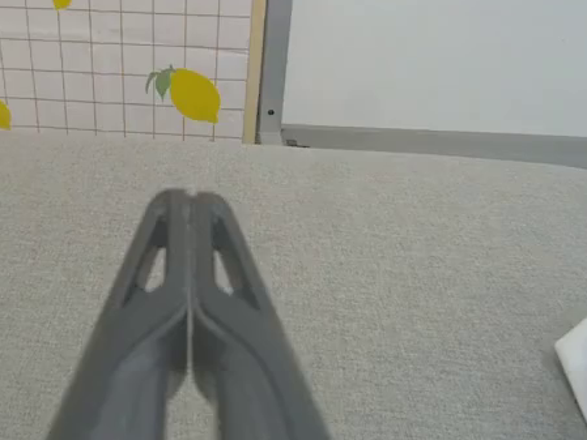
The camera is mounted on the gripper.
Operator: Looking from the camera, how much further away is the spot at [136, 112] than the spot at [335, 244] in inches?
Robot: 24.3 in.
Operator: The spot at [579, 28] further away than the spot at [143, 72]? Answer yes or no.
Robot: Yes.
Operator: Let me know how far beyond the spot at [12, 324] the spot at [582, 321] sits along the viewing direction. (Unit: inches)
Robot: 2.9 in.
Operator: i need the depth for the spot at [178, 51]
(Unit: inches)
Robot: 38.3 in.
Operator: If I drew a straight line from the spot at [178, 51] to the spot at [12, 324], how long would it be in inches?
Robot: 28.9 in.
